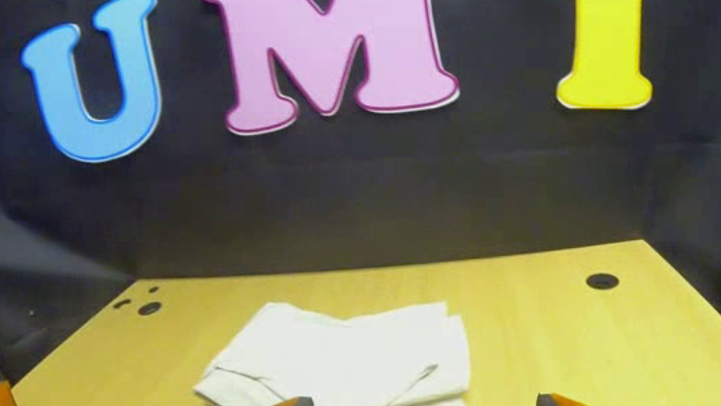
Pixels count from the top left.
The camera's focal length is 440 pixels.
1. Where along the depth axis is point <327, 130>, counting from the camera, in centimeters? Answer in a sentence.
Point <327, 130> appears at a camera distance of 66.2cm.
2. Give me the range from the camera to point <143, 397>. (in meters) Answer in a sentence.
From the lens, point <143, 397> is about 0.514m away.
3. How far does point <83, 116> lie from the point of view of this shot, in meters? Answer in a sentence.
Measured from the camera, point <83, 116> is 0.673m away.
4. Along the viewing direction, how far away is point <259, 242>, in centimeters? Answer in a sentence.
Looking through the camera, point <259, 242> is about 79.4cm away.
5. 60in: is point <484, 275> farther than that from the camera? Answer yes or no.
No.
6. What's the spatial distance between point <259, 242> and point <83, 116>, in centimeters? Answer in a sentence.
As the crow flies, point <259, 242> to point <83, 116> is 44.4cm.
